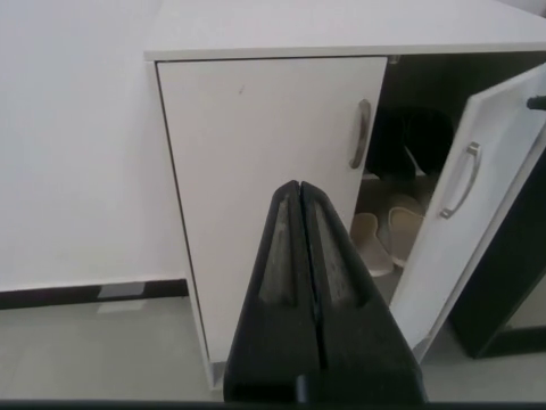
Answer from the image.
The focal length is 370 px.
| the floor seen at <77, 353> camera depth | 86.5 cm |
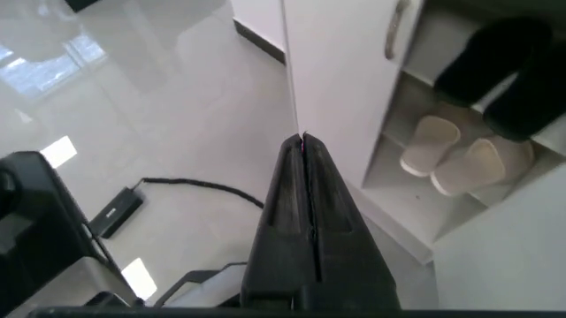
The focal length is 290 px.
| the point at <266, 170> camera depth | 112.1 cm |
